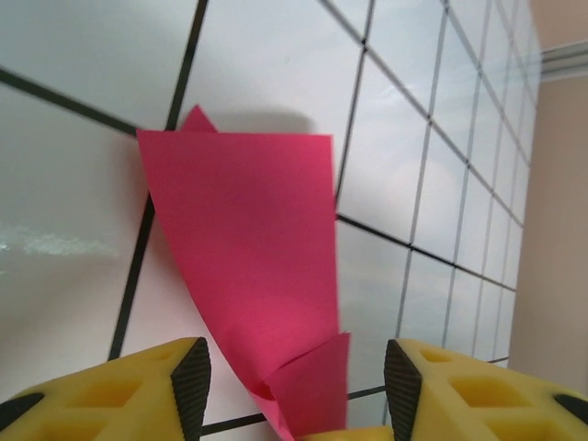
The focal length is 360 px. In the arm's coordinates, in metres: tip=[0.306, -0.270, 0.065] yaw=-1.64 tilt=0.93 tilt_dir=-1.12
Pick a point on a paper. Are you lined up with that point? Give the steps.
Paper: pixel (243, 202)
Where the gripper would land, going straight down: (179, 313)
Gap right in the image ~ 0.024 m
Gap up in the image ~ 0.040 m
Image right, in the arm's axes = (cos(yaw), sin(yaw)) = (cos(-1.64), sin(-1.64)) = (-0.069, -0.998)
Image up, in the arm's axes = (-sin(yaw), cos(yaw)) = (0.998, -0.069)
Move = gap right * image right + gap up * image up = 0.024 * (-0.069, -0.998) + 0.040 * (0.998, -0.069) = (0.038, -0.027) m
Target = tip + move = (0.306, -0.270) + (0.038, -0.027) = (0.344, -0.297) m
Length of the move = sqrt(0.038**2 + (-0.027)**2) = 0.047 m
Lined up (within 0.02 m)? 0.047 >= 0.02, so no
